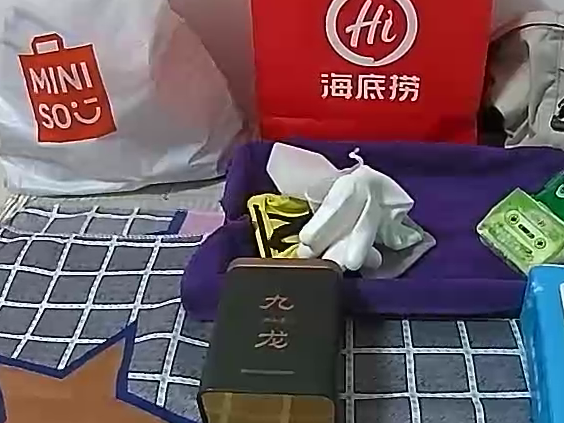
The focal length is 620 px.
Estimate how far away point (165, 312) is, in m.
0.45
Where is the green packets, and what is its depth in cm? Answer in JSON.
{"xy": [531, 230], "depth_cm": 50.4}
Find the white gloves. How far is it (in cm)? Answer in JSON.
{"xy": [361, 215], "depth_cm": 44.8}
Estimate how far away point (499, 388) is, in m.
0.42
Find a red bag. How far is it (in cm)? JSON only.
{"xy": [371, 15], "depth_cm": 53.4}
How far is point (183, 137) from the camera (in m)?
0.55
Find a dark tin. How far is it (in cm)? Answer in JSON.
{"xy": [276, 355], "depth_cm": 35.3}
